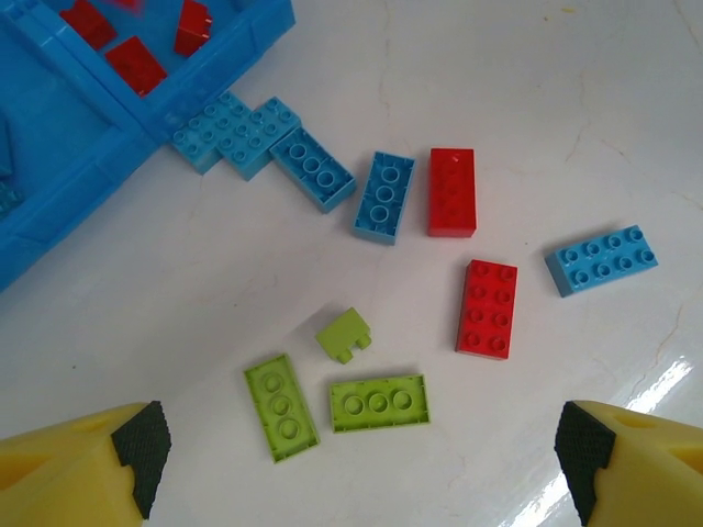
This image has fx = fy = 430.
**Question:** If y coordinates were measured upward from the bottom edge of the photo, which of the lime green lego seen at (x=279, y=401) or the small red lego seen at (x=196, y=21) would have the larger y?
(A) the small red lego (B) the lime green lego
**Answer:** A

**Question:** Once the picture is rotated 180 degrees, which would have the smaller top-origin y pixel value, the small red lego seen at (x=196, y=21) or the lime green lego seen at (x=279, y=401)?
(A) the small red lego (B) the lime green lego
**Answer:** B

